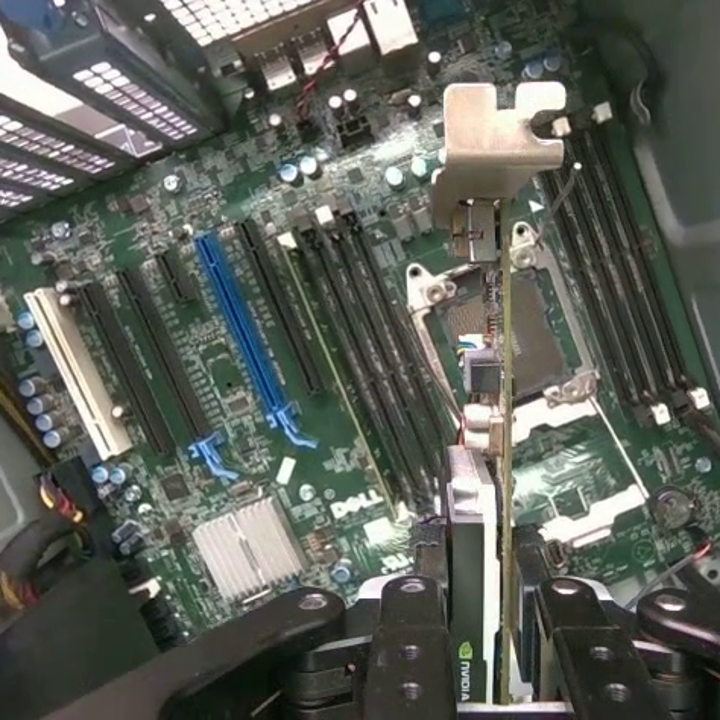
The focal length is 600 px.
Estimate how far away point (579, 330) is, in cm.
29.9
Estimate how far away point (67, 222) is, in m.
0.286
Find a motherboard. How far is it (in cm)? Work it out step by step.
Location: (252, 318)
Edge pixels: (93, 484), (658, 233)
Size in the image = √((658 - 93)² + (484 - 233)²) = 618 px
Real size ≈ 30.5 cm
Distance = focal length · real size / size in the image = 600 · 30.5 / 618 = 29.6 cm
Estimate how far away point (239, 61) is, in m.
0.255
